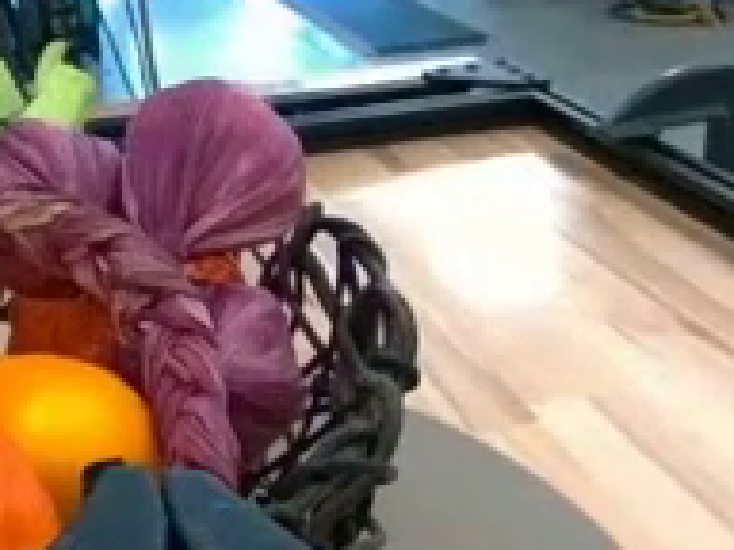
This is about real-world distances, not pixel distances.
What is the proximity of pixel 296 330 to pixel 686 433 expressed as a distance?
0.577ft

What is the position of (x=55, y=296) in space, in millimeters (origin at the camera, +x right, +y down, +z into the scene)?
(-78, 5, 303)

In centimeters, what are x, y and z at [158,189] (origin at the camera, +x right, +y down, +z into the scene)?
(-5.2, -2.1, 30.6)

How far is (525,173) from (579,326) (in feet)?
0.671

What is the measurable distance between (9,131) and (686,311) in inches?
13.62

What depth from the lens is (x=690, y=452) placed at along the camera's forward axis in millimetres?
460

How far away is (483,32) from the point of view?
5242mm

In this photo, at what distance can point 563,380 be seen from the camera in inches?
19.98

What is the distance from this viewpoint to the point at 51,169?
0.299 m

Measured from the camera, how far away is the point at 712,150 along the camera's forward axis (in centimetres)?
76.1

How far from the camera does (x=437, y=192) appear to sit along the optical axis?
0.716 metres

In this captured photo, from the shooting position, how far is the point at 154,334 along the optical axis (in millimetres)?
280

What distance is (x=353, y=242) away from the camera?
35.7cm

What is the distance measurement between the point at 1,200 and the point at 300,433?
9.2 cm

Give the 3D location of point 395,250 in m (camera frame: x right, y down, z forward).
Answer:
(0.010, -0.012, 0.637)

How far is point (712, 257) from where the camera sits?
2.045 feet
